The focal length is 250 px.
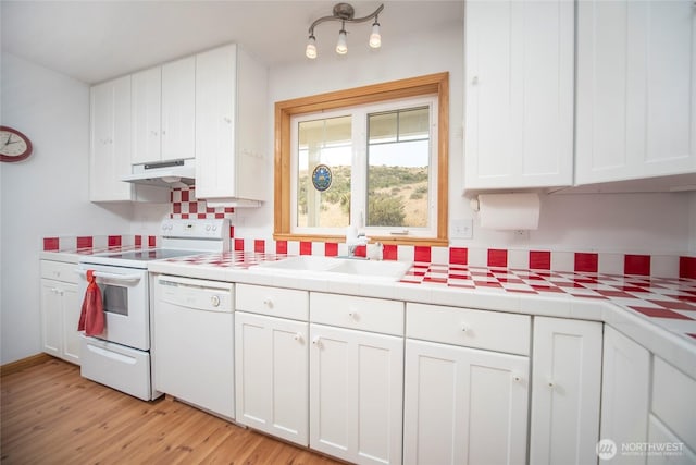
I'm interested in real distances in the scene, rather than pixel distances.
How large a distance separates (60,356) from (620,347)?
3.38 meters

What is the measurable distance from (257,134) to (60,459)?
2085mm

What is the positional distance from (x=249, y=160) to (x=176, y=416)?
1681 mm

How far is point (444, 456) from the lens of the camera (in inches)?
39.6

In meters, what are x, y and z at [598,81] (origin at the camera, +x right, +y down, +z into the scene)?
(0.97, -0.58, 0.98)

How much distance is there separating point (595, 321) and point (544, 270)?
24.5 inches

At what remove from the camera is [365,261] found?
1636mm

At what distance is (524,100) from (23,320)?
3.65m

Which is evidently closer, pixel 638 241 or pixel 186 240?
pixel 638 241

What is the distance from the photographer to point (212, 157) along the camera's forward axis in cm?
182

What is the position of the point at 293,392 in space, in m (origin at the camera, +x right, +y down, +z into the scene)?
(-0.27, 0.77, 1.23)

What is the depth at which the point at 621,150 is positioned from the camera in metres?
0.94

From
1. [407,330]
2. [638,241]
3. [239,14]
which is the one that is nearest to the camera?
[407,330]

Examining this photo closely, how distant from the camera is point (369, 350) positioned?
42.8 inches

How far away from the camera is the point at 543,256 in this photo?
1.41 meters

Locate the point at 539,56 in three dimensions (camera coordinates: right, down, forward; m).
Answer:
(0.82, -0.75, 1.08)

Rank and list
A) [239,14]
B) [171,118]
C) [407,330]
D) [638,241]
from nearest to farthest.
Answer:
[407,330], [638,241], [239,14], [171,118]

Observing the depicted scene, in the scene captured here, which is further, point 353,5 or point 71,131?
point 71,131

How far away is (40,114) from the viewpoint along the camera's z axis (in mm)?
2062

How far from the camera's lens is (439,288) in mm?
997

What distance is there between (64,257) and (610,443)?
3.25m

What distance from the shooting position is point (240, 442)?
1.32 m

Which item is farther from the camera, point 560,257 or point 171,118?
point 171,118
